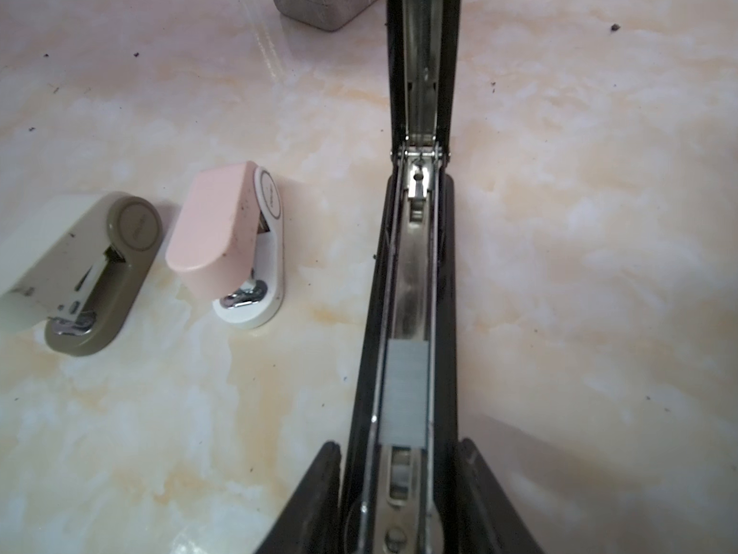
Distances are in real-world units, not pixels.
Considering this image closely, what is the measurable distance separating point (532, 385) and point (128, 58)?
33.6 cm

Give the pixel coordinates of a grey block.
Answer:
[331,4]

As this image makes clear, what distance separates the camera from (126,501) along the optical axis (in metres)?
0.117

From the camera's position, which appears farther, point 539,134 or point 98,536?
point 539,134

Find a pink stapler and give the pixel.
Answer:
[227,236]

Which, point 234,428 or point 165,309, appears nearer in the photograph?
point 234,428

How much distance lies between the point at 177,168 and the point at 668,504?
254 millimetres

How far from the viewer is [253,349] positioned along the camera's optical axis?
0.134 meters

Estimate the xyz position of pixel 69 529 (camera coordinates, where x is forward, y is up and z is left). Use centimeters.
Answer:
(11.6, -7.9, 10.0)

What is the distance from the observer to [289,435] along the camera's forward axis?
0.117 m

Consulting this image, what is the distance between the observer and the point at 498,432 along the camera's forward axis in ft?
0.347

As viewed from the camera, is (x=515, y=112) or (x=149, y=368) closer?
(x=149, y=368)

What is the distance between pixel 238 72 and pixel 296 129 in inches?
3.05

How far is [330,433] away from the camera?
4.52 inches

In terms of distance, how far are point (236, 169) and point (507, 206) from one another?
4.68 inches

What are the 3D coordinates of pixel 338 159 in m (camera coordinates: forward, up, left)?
(0.174, 0.060, 0.015)

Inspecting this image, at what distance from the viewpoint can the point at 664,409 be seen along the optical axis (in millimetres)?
99

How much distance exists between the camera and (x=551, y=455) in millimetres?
100

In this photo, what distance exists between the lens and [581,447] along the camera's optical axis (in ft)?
0.326
